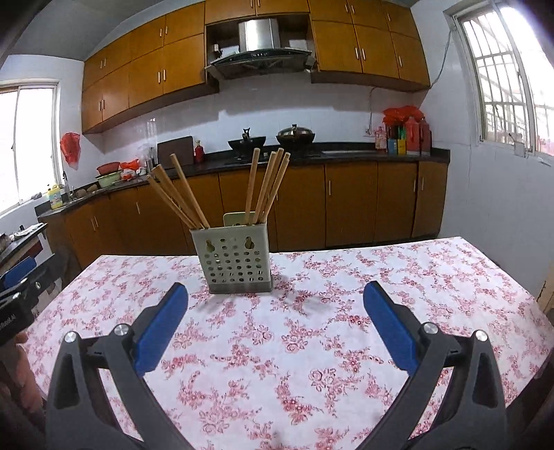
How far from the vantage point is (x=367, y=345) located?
248 millimetres

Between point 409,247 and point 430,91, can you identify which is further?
point 430,91

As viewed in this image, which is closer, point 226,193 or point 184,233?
point 226,193

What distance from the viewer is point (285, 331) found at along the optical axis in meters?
0.297

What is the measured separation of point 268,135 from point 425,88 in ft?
5.352

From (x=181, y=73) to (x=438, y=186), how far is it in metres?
2.353

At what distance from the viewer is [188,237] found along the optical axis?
63.95 inches

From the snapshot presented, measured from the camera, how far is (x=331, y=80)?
1554 mm

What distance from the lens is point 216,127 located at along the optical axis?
5.944 feet

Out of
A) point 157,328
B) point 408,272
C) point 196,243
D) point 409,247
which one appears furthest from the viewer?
point 409,247

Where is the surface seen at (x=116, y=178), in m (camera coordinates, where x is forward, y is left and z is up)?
(1.733, 1.685, 0.495)

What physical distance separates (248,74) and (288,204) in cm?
127.3

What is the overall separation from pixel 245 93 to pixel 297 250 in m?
1.503

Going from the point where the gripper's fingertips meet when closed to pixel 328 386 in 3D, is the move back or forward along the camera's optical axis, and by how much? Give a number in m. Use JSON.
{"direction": "forward", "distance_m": 0.070}

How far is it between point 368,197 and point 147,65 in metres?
2.221

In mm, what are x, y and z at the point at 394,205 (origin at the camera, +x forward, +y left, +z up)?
(1487, -927, 160)

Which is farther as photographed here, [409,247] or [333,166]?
[333,166]

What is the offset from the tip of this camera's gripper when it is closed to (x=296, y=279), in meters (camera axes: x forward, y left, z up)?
(0.292, -0.039, -0.072)

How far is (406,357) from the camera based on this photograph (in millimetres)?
59

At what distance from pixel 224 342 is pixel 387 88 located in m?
2.354

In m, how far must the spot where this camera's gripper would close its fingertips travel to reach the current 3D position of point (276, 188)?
0.185

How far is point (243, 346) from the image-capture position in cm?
27.1

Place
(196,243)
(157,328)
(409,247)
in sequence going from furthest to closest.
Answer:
1. (409,247)
2. (196,243)
3. (157,328)

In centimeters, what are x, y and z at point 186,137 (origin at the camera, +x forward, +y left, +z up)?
(181.1, 87.7, 86.2)

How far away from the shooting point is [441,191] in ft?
4.643

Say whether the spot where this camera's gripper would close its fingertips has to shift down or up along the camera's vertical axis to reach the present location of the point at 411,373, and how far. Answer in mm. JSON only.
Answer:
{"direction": "down", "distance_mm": 20}

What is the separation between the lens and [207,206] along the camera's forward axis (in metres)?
1.524
